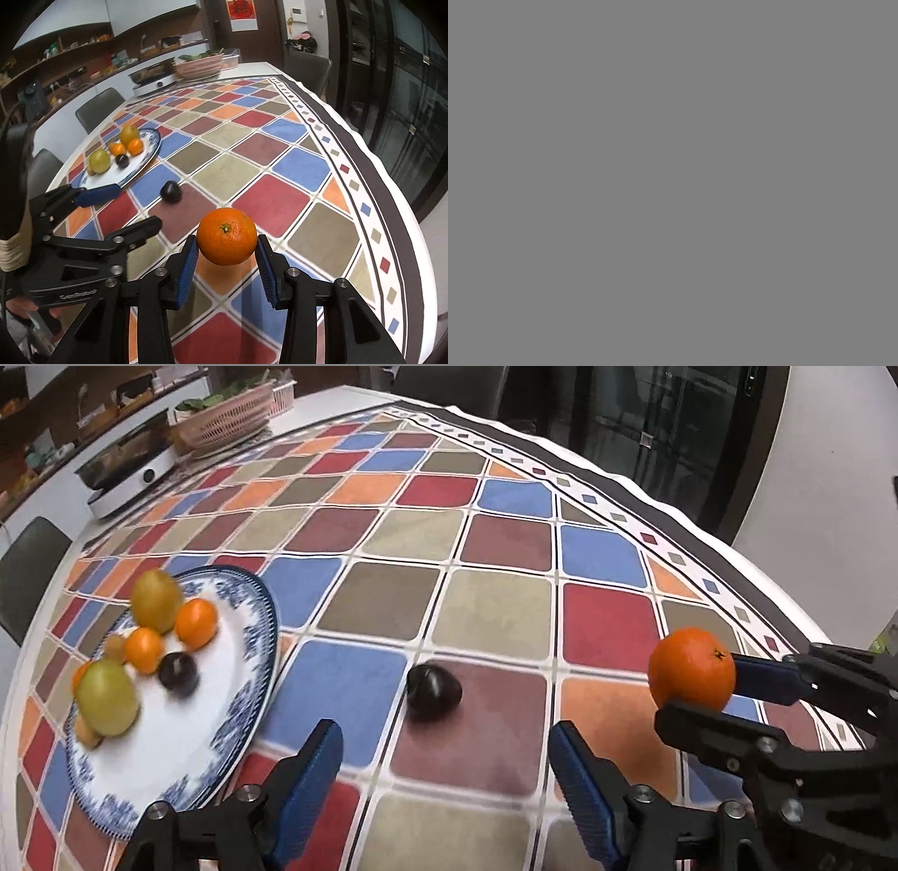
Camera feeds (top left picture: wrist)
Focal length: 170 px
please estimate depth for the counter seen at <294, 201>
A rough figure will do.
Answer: 7 inches.
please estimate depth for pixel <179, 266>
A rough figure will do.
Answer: 3 inches.
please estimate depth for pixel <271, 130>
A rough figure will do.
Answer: 11 inches.
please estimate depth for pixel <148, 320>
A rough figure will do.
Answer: 2 inches.
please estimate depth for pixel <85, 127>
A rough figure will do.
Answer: 26 inches.
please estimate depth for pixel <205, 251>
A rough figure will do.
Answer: 4 inches.
